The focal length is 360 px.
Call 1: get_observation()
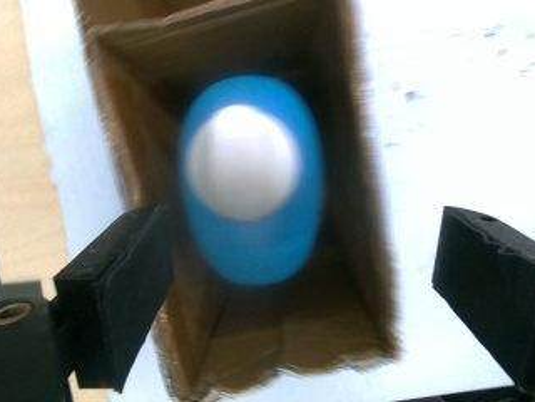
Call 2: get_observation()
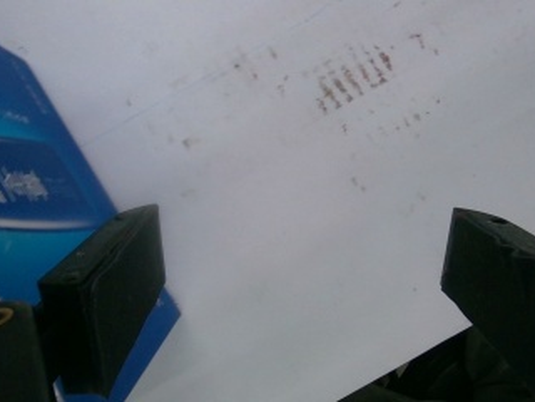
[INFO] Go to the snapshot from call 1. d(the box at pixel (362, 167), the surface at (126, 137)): 9.5 cm
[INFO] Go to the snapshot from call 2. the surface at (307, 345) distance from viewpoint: 31.5 cm
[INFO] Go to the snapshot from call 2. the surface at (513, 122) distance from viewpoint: 31.2 cm
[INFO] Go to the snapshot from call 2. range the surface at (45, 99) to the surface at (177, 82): 10.6 cm
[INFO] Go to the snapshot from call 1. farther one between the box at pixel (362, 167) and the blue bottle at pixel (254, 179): The box
